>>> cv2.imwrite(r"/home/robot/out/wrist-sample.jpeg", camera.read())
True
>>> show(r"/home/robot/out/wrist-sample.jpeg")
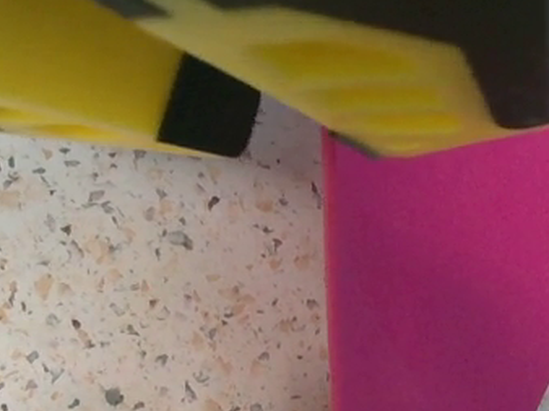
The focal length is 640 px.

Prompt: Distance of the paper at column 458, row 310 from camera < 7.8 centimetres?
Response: No

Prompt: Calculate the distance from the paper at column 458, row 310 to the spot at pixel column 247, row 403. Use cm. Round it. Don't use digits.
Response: Six centimetres

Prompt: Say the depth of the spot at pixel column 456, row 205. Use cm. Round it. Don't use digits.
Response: Seventeen centimetres

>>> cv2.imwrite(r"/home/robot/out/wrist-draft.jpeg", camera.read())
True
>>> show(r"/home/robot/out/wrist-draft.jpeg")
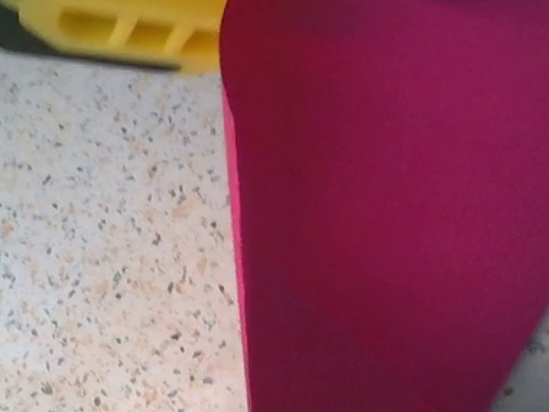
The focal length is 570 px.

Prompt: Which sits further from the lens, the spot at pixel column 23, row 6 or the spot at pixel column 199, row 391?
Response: The spot at pixel column 199, row 391

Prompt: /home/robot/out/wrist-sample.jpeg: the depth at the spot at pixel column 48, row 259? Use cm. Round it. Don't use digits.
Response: Fourteen centimetres

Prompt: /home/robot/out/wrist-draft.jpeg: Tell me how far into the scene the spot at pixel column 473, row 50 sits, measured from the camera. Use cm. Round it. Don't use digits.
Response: Fourteen centimetres

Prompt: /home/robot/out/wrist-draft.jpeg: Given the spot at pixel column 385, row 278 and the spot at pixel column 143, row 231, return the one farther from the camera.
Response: The spot at pixel column 143, row 231

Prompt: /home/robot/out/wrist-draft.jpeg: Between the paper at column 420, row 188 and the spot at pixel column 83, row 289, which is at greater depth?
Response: The spot at pixel column 83, row 289

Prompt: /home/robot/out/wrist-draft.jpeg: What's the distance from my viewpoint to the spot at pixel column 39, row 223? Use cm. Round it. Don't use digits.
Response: Twenty centimetres

